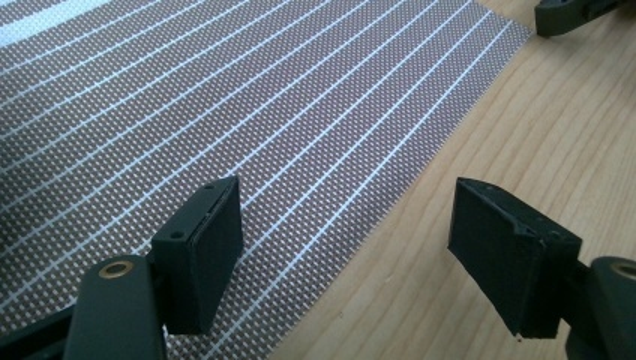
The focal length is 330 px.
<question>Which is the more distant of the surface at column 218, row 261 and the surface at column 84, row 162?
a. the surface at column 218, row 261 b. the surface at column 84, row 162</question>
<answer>b.</answer>
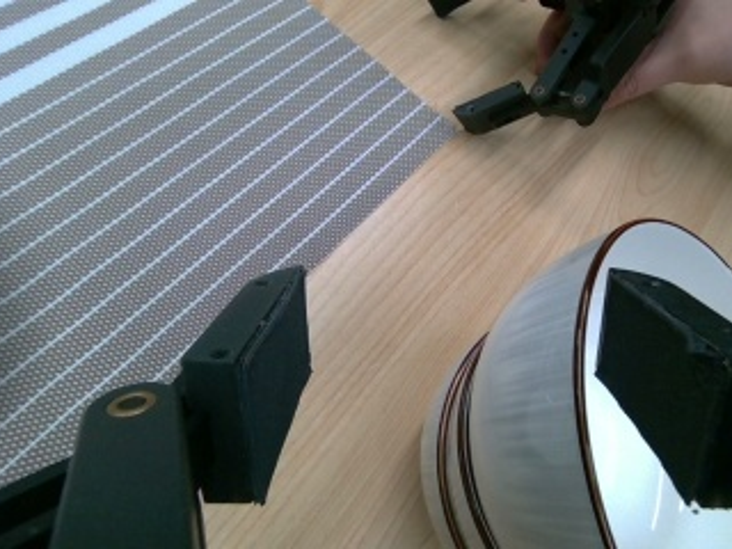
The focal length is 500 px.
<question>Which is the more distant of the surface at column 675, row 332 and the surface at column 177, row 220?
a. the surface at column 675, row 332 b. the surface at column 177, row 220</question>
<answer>b.</answer>
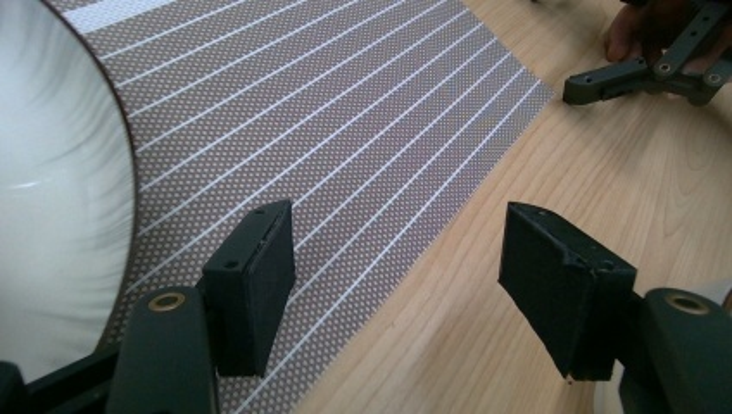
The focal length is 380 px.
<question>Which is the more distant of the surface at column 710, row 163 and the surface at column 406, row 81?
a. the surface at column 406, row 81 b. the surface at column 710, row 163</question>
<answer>b.</answer>
